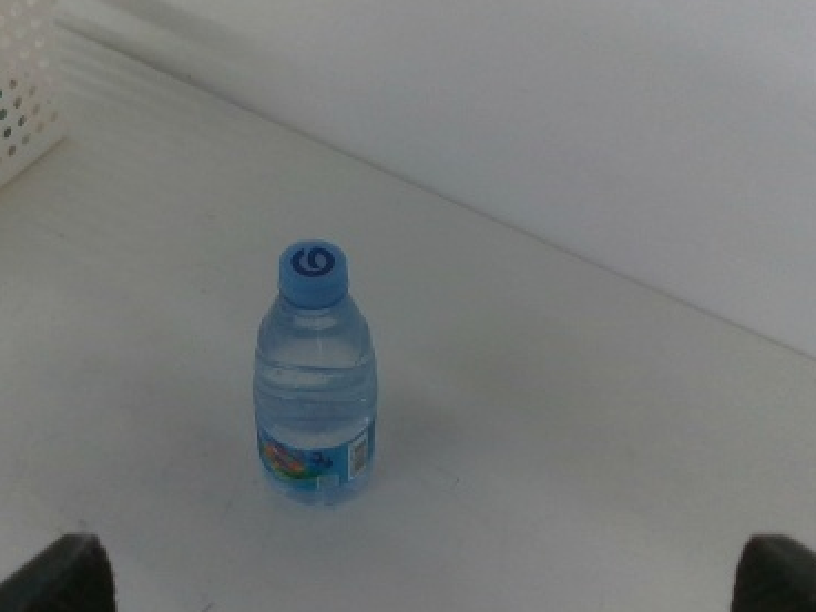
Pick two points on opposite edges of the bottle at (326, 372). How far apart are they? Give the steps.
Physical size ~ 5.9 cm
Edges: (256, 372), (375, 372)
Size in pixels = 375 - 256 = 119 px
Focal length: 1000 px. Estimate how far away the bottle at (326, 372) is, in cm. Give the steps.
Distance from the camera = focal length * physical size / size in pixels = 1000 * 5.9 / 119 = 49.6 cm
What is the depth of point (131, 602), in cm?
52.3
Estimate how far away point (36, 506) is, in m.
0.558
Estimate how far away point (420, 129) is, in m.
0.722
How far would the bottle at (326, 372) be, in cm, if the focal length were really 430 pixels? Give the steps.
Distance from the camera = focal length * physical size / size in pixels = 430 * 5.9 / 119 = 21.3 cm
